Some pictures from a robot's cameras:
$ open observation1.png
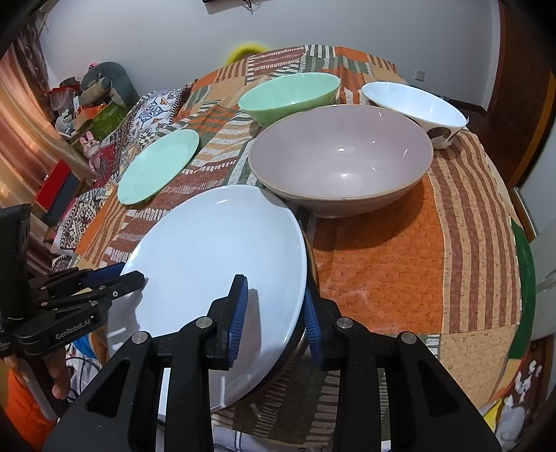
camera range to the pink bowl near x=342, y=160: 205 millimeters
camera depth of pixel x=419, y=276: 129 millimeters
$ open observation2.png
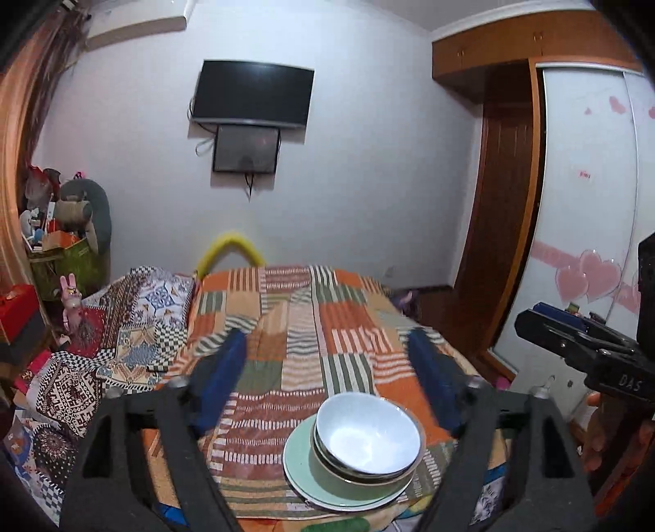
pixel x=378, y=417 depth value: 319 millimeters
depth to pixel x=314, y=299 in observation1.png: 93 millimeters
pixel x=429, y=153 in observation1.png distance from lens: 119 millimeters
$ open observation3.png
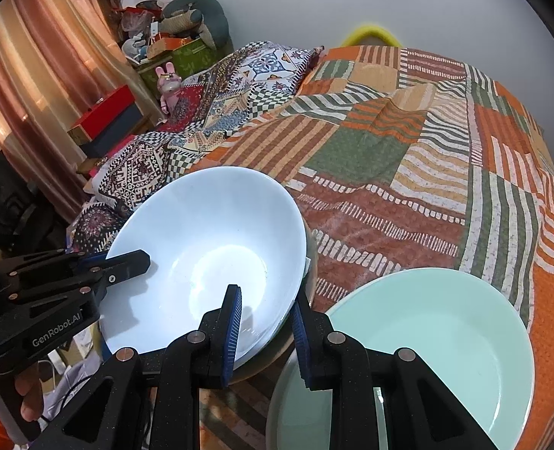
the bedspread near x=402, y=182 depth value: 214 millimeters
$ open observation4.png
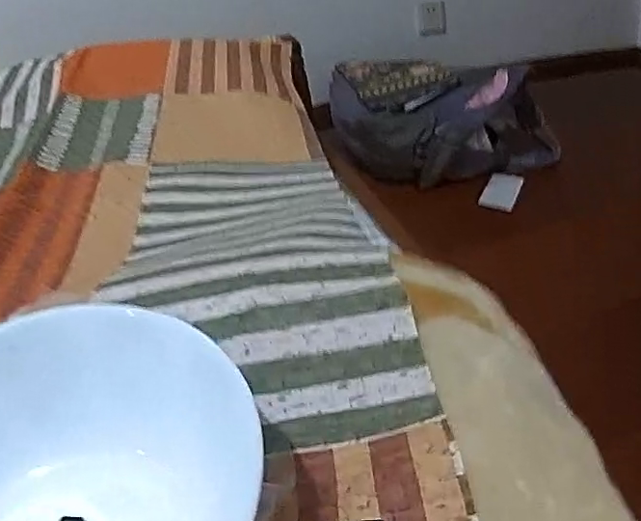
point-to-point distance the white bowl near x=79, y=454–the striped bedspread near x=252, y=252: 128 millimeters
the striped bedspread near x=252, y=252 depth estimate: 282 millimeters
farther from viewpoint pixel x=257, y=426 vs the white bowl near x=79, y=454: the white bowl near x=79, y=454
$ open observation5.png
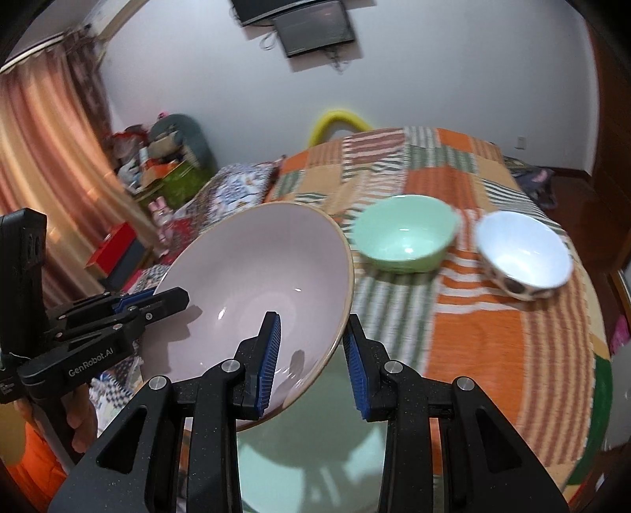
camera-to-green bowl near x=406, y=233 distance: 341 millimeters
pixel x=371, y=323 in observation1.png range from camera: 121 millimeters
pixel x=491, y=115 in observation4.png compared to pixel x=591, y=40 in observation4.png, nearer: pixel x=491, y=115 in observation4.png
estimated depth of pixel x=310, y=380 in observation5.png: 92 millimeters
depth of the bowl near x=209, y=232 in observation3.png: 184 millimeters
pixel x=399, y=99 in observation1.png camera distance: 230 millimeters
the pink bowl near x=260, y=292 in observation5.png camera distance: 189 millimeters
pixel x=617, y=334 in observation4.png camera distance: 1010 millimeters
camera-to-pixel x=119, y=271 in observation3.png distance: 131 millimeters
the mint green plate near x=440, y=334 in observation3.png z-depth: 117 millimeters
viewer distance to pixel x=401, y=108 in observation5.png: 1145 millimeters
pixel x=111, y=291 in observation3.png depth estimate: 133 millimeters
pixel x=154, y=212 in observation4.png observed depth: 375 millimeters
